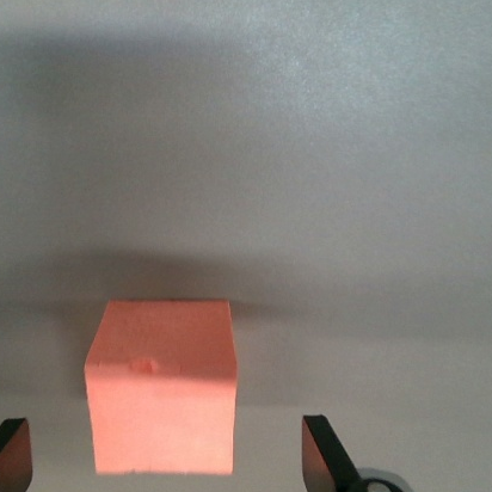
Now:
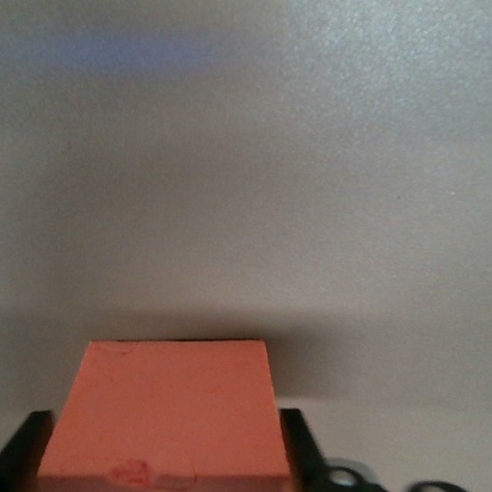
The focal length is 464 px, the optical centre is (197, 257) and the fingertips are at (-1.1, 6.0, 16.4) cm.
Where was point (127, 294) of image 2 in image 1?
[132, 249]
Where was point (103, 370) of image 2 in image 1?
[119, 316]
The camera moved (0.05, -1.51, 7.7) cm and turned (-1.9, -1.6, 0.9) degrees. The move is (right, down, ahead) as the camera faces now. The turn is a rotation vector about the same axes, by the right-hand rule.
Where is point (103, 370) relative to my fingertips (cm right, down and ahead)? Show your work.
Same point in image 1: (119, 316)
Lens distortion: small
Corrected for the turn = (119, 316) rotated by (1.9, 1.6, -0.9) degrees = (133, 301)
Shift in y = 301 - 370 = -69 px
Pixels from centre = 301 - 257 = 44 px
Depth = (focal length * move down - pixels from centre * move ahead) / shift = (464 * (-1.51) - 44 * 7.7) / (-69) = (-700.64 - 338.8) / (-69) = -1039.44 / (-69) = 15.1 cm
Right of the camera = (x - centre x) * depth / focal length = (103 - 197) * 15.1 / 464 = -3.1 cm
Down from the camera = (y - centre y) * depth / focal length = (370 - 257) * 15.1 / 464 = 3.7 cm
From the fingertips = (right, down, depth) - fingertips = (-3.1, 3.7, 15.1) - (-1.1, 6.0, 16.4) = (-2.0, -2.3, -1.3) cm
Between the fingers? no
